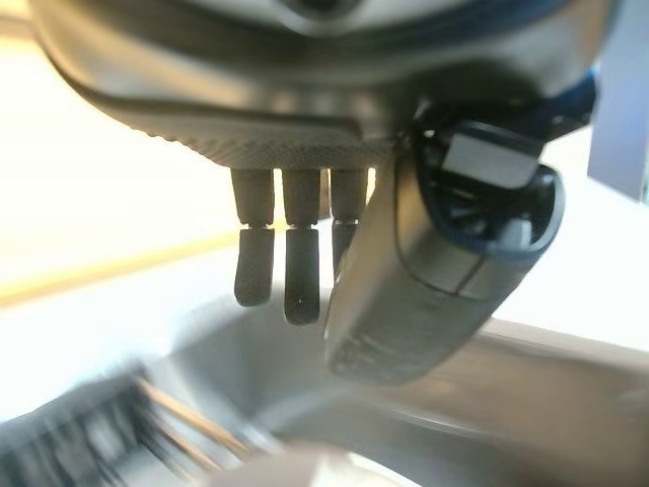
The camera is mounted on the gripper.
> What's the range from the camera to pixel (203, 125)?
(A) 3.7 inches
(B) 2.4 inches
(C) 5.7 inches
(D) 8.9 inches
(B)
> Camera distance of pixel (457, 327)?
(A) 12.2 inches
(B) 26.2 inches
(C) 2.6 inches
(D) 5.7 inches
(C)
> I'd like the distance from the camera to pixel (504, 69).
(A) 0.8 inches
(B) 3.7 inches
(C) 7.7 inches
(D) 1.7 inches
(D)
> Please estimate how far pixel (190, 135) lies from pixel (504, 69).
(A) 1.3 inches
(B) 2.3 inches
(B)
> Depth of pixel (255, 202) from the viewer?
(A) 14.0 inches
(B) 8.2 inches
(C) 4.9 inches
(C)
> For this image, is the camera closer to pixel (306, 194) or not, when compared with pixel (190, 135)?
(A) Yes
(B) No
(B)
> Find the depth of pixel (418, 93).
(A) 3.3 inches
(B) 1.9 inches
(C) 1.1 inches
(B)
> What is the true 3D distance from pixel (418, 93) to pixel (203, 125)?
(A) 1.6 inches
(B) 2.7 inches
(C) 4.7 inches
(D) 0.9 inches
(A)
